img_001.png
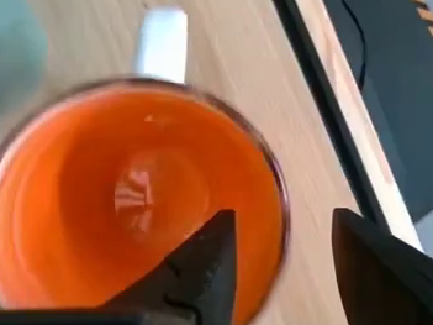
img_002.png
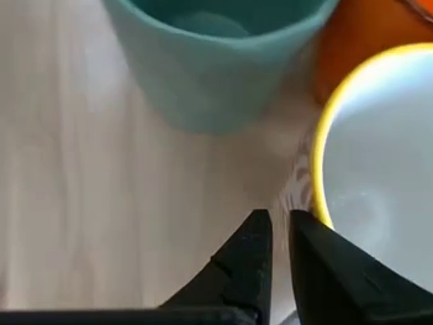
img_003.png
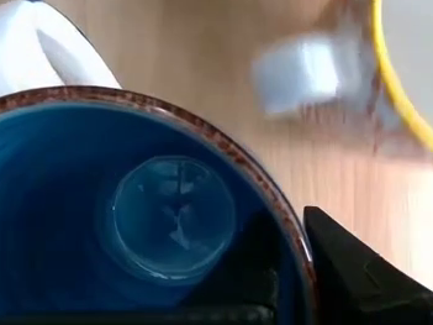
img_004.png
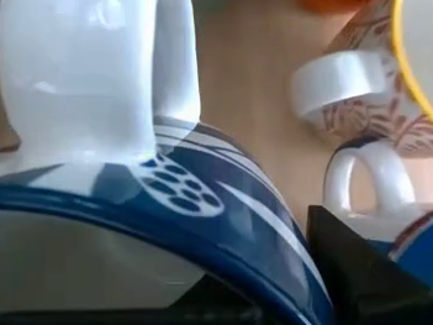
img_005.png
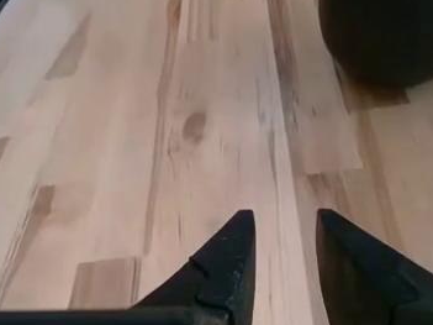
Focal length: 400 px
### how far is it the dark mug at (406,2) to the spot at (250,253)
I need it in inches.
7.8 in

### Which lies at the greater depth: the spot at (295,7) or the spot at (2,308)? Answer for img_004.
the spot at (295,7)

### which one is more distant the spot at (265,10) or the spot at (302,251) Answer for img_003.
the spot at (265,10)

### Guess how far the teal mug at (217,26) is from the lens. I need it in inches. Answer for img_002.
9.0 in

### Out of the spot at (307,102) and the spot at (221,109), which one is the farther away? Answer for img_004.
the spot at (221,109)

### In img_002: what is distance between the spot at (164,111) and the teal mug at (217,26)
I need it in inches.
2.6 in

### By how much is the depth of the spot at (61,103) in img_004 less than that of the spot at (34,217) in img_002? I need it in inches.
6.5 in

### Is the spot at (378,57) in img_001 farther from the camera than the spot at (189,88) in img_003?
yes

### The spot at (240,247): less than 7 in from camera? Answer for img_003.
yes

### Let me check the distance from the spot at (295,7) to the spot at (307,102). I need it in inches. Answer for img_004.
4.8 in

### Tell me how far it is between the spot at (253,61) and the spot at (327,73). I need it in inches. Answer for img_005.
2.5 in

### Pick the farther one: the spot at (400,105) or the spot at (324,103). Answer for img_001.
the spot at (400,105)

